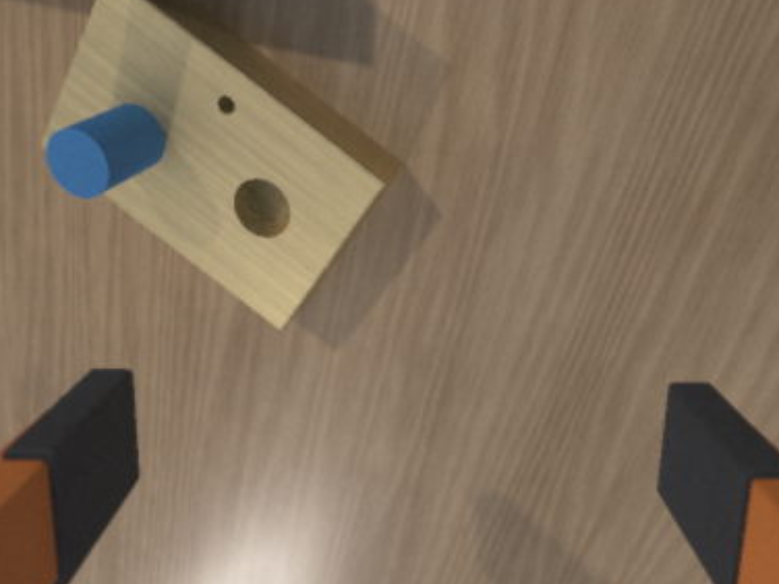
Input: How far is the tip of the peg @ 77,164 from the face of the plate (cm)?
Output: 2 cm
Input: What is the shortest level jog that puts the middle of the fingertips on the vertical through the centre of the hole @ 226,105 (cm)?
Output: 7 cm
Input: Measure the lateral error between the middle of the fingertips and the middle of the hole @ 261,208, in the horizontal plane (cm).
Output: 5 cm
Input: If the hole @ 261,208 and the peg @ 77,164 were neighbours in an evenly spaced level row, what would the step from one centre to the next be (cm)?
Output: 3 cm
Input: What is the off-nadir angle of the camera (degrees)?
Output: 33 deg
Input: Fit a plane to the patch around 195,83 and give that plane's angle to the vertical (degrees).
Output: 90 deg
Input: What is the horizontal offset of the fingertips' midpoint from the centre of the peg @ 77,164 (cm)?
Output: 8 cm
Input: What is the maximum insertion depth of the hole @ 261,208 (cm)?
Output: 1 cm
